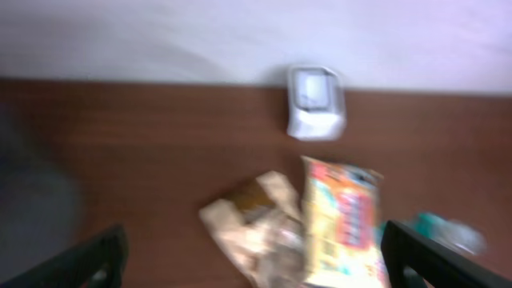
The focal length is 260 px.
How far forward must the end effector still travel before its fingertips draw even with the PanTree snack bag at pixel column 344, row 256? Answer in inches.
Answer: 8
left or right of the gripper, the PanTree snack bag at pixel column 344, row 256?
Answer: right
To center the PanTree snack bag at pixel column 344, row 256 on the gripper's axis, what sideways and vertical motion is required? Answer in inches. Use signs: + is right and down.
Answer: (5, 10)
